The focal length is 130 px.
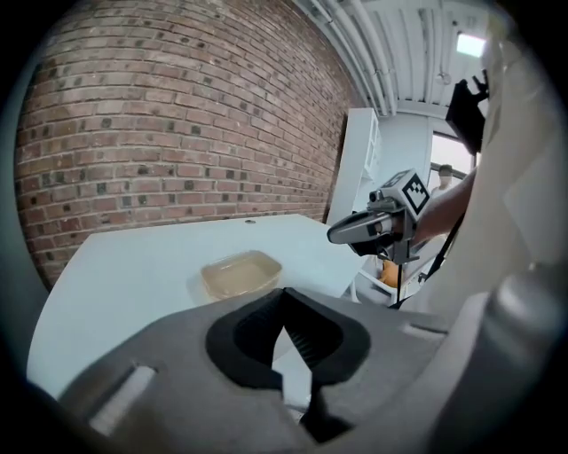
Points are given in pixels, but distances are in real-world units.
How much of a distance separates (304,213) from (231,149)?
832 millimetres

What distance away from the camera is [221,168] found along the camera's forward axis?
1.866 ft

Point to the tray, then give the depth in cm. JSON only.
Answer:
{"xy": [239, 273], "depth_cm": 26.5}

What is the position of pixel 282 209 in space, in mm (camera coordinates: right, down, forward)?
(-20, -115, 984)

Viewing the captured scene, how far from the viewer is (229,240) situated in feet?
1.53

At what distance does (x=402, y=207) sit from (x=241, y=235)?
1.683 ft

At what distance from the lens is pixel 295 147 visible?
33.79 inches

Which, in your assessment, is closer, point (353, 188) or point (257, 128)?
point (257, 128)

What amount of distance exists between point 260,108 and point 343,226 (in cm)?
76.2

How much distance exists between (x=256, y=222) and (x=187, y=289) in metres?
0.51

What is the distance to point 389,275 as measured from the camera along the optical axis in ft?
2.27

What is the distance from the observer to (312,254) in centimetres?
48.1

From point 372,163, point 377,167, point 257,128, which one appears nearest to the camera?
point 257,128

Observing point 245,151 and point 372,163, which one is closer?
point 245,151

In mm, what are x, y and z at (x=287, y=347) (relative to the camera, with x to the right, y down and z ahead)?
(3, 198, 172)

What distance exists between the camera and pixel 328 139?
1120 mm

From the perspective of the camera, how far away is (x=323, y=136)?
1050 millimetres

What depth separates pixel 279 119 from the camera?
26.75 inches
